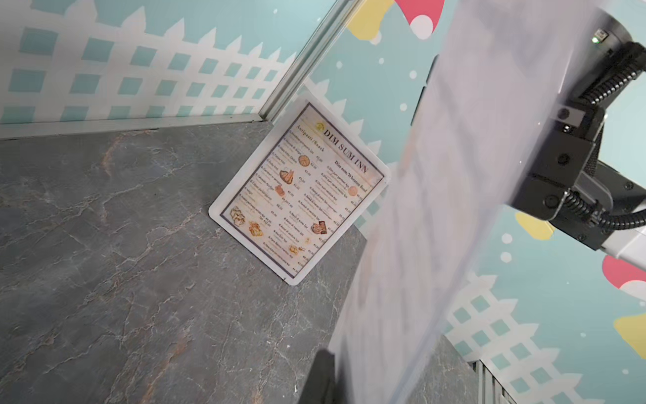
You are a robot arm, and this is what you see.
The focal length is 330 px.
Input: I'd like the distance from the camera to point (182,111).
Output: 61.3 cm.
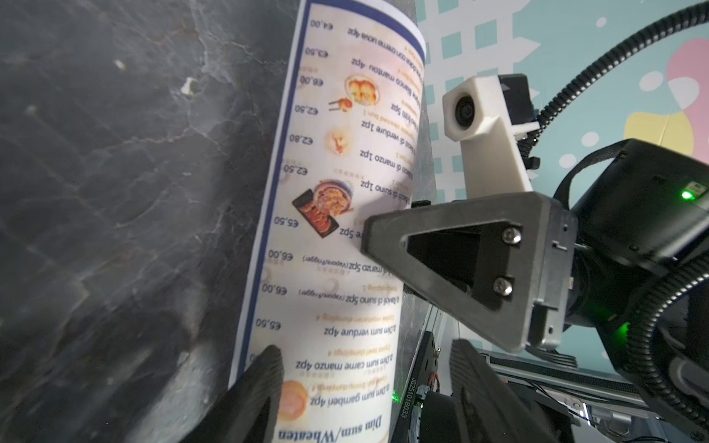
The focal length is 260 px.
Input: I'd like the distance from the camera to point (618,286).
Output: 16.1 cm.
